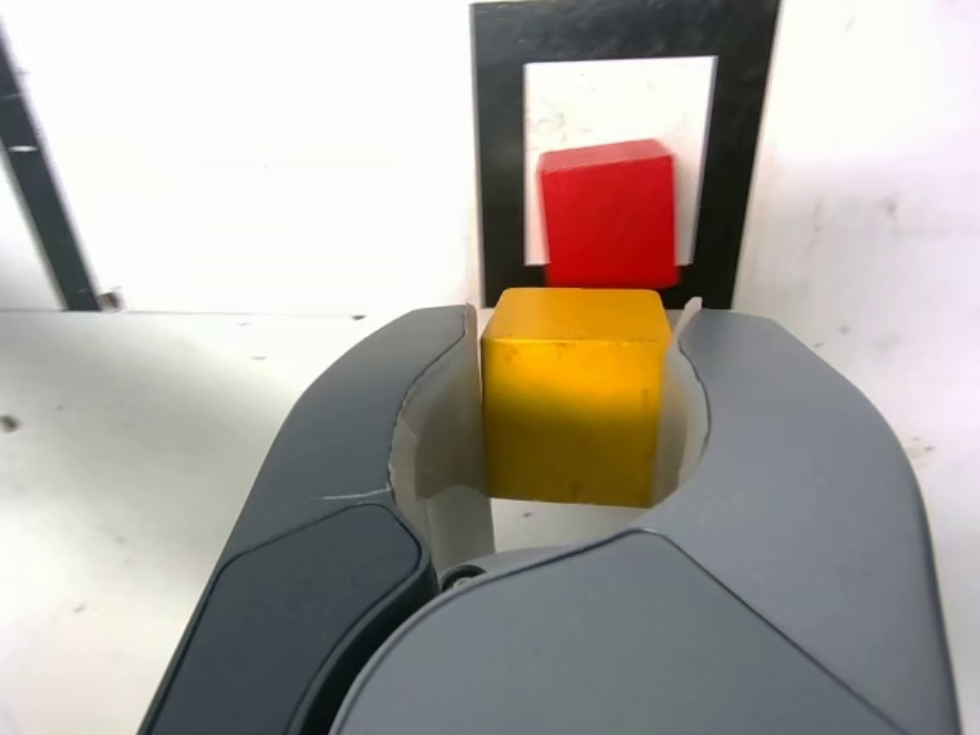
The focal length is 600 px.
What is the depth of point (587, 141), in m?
0.21
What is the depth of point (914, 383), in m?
0.23
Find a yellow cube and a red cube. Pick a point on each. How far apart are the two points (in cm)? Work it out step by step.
Yellow cube: at (573, 356), depth ≈ 11.9 cm
Red cube: at (607, 195), depth ≈ 17.5 cm
Gap across the image ≈ 5.2 cm
Depth gap = 17.5 - 11.9 = 5.6 cm
Total distance = √(gap across the image² + depth gap²) = √(5.2² + 5.6²) = 7.6 cm
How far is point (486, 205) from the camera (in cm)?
22.3
